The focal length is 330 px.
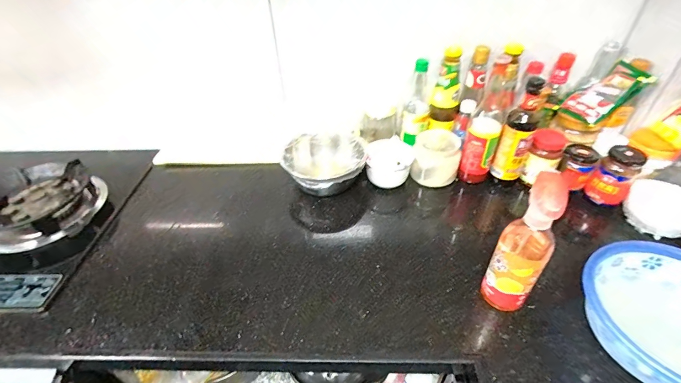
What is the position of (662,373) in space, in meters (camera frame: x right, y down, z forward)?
(0.420, 0.237, 0.435)

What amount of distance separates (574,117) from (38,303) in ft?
3.625

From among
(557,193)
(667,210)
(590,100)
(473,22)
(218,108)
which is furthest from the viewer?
(218,108)

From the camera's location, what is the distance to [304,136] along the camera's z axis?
82.6 cm

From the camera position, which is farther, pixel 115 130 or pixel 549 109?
pixel 115 130

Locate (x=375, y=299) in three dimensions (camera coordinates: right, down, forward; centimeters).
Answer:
(6.1, 18.5, 57.3)

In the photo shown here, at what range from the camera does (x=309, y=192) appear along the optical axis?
80.9 centimetres

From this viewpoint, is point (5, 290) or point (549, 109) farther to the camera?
point (549, 109)

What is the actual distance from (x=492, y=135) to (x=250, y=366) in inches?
25.03

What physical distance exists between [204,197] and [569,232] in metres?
0.859

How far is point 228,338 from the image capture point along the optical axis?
534 millimetres

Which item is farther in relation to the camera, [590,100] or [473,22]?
[473,22]

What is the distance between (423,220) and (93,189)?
817 mm

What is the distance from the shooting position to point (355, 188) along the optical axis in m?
0.784

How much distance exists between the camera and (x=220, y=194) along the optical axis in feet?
2.603

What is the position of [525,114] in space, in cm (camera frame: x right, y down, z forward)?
(37.0, -15.3, 66.8)

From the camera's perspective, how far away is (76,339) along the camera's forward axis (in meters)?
0.544

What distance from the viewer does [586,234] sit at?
0.757 m

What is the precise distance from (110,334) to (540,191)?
0.688 m

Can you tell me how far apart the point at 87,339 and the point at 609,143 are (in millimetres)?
1059

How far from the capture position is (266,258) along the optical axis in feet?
2.136

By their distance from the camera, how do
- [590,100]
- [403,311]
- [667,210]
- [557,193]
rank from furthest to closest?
[590,100]
[667,210]
[403,311]
[557,193]

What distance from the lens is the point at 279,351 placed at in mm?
517
